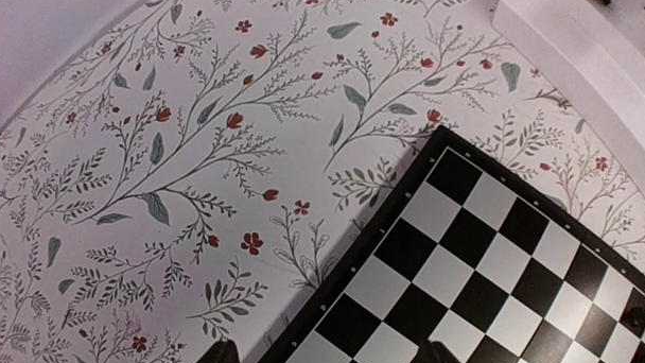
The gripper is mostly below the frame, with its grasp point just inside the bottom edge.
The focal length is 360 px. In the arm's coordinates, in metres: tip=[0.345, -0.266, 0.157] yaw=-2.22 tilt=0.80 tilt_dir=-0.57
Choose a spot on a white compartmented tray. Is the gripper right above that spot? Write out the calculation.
White compartmented tray: at (588, 46)
Spot straight below the gripper: (346, 328)
Offset right in the image ≈ 0.258 m
Offset up in the image ≈ 0.240 m
Image right, in the arm's axes = (cos(yaw), sin(yaw)) = (cos(-2.22), sin(-2.22)) = (-0.605, -0.797)
Image up, in the arm's axes = (-sin(yaw), cos(yaw)) = (0.797, -0.605)
Move = offset right × image right + offset up × image up = 0.258 × (-0.605, -0.797) + 0.240 × (0.797, -0.605) = (0.035, -0.351) m
New position = tip + move = (0.345, -0.266) + (0.035, -0.351) = (0.380, -0.617) m
Distance to move = √(0.035² + (-0.351)²) = 0.353 m
Lined up (within 0.02 m)? 0.353 ≥ 0.02, so no
